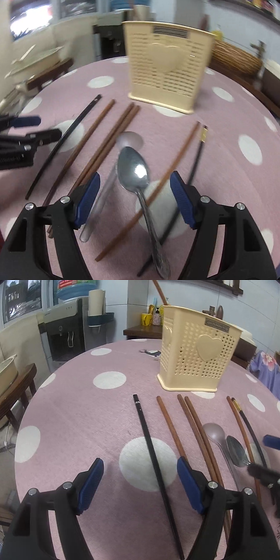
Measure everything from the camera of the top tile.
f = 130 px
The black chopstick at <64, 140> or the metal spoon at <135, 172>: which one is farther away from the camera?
The black chopstick

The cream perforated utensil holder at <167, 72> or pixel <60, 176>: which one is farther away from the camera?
The cream perforated utensil holder at <167, 72>

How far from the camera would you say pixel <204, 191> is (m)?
0.143m

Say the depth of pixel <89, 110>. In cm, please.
23.3cm

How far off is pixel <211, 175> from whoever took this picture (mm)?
157mm

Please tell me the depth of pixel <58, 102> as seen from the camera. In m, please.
0.256m

